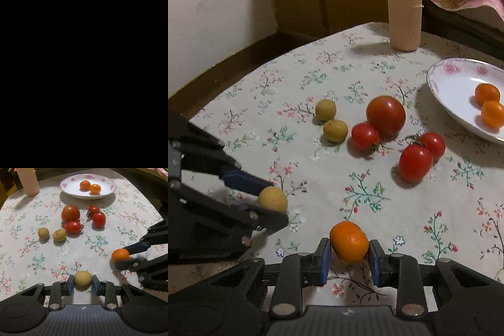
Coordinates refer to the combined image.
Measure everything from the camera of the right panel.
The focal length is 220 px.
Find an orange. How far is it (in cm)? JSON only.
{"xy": [349, 242], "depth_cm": 13.1}
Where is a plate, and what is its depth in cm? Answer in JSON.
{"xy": [443, 87], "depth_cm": 24.9}
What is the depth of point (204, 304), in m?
0.05
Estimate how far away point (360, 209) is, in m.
0.20
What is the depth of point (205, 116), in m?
0.29
